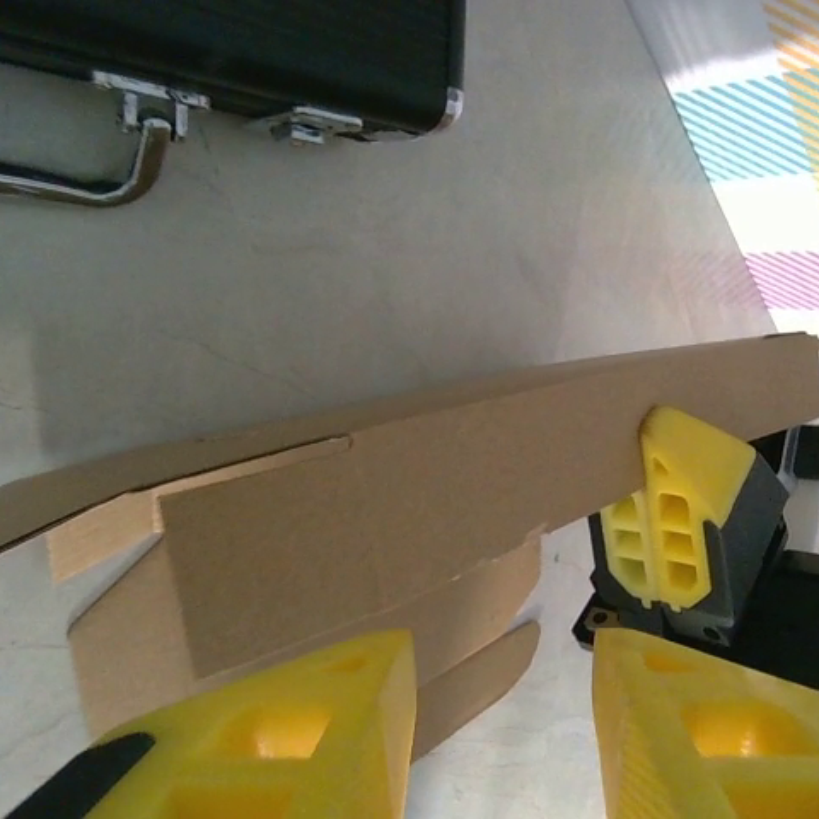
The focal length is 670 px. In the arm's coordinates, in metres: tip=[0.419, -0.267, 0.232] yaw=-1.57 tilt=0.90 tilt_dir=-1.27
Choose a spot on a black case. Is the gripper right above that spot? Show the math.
Black case: at (376, 60)
Spot straight below the gripper: (257, 545)
Error right in the image ≈ 0.096 m
Error up in the image ≈ 0.121 m
Image right, in the arm's axes = (cos(yaw), sin(yaw)) = (cos(-1.57), sin(-1.57)) = (0.001, -1.000)
Image up, in the arm's axes = (-sin(yaw), cos(yaw)) = (1.000, 0.001)
Move = error right · image right + error up · image up = 0.096 · (0.001, -1.000) + 0.121 · (1.000, 0.001) = (0.121, -0.096) m
Target = tip + move = (0.419, -0.267) + (0.121, -0.096) = (0.540, -0.363) m
Length of the move = √(0.121² + (-0.096)²) = 0.154 m
Lined up (within 0.02 m)? 0.154 ≥ 0.02, so no
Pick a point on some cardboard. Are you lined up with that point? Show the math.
Cardboard: at (307, 533)
Spot straight below the gripper: (257, 545)
Error right in the image ≈ 0.011 m
Error up in the image ≈ -0.001 m
Image right, in the arm's axes = (cos(yaw), sin(yaw)) = (cos(-1.57), sin(-1.57)) = (0.001, -1.000)
Image up, in the arm's axes = (-sin(yaw), cos(yaw)) = (1.000, 0.001)
Move = error right · image right + error up · image up = 0.011 · (0.001, -1.000) + (-0.001) · (1.000, 0.001) = (-0.001, -0.011) m
Target = tip + move = (0.419, -0.267) + (-0.001, -0.011) = (0.418, -0.278) m
Length of the move = √((-0.001)² + (-0.011)²) = 0.011 m
Lined up (within 0.02 m)? 0.011 < 0.02, so yes
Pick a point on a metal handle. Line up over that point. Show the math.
Metal handle: at (26, 183)
Spot straight below the gripper: (257, 545)
Error right in the image ≈ 0.008 m, ignoring height (the point only appears left of the landing spot because of the viewpoint)
Error up in the image ≈ 0.080 m
Image right, in the arm's axes = (cos(yaw), sin(yaw)) = (cos(-1.57), sin(-1.57)) = (0.001, -1.000)
Image up, in the arm's axes = (-sin(yaw), cos(yaw)) = (1.000, 0.001)
Move = error right · image right + error up · image up = 0.008 · (0.001, -1.000) + 0.080 · (1.000, 0.001) = (0.080, -0.008) m
Target = tip + move = (0.419, -0.267) + (0.080, -0.008) = (0.499, -0.275) m
Length of the move = √(0.080² + (-0.008)²) = 0.080 m
Lined up before the move (within 0.02 m)? 0.080 ≥ 0.02, so no
